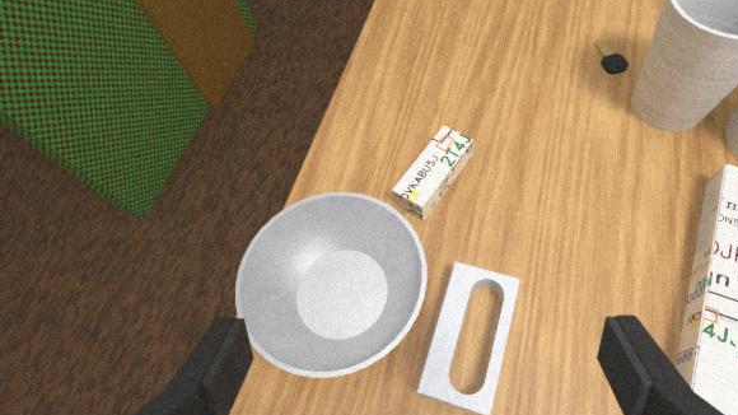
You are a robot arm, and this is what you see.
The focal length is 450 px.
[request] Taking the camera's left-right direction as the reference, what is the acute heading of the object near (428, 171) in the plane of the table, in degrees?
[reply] 53
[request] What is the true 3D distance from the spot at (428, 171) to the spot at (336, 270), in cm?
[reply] 9.4
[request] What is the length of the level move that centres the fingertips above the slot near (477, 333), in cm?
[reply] 4.4
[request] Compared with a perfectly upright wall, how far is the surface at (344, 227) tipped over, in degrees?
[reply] 41
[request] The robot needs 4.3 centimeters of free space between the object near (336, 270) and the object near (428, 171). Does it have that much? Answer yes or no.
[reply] no
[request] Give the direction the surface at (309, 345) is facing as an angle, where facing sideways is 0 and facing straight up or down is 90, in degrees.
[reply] 47
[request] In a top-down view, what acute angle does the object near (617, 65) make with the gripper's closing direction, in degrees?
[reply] 75
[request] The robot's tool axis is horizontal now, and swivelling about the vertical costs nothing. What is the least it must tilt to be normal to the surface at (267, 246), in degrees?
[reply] 25
